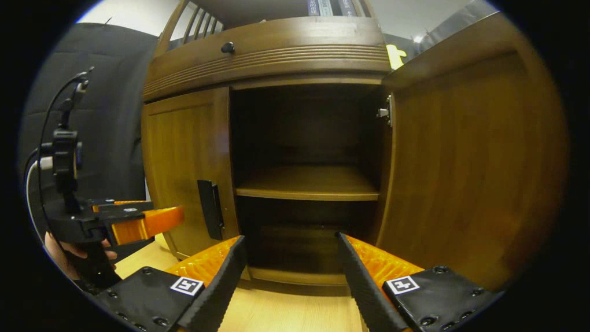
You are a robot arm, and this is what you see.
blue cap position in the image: No blue cap visible
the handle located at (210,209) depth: 30.7 centimeters
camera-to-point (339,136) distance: 61.6 centimeters
